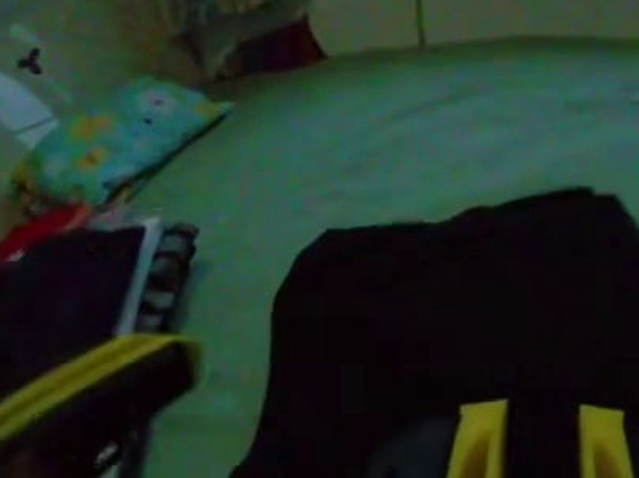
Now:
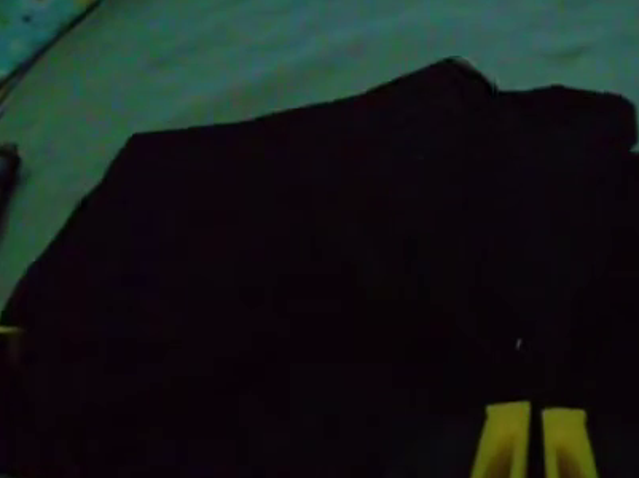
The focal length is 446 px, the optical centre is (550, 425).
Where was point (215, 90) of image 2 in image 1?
[458, 196]
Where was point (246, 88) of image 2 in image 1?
[495, 197]
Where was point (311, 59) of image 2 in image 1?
[547, 175]
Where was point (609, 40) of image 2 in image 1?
out of view
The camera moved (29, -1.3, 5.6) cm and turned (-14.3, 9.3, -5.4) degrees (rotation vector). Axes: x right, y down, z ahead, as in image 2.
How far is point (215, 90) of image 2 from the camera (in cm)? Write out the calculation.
Same point in image 1: (458, 196)
Lens distortion: too large to triangulate
Estimated depth ≈ 41.5 cm
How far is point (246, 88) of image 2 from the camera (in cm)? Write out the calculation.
Same point in image 1: (495, 197)
Lens distortion: too large to triangulate
Estimated depth ≈ 42.2 cm
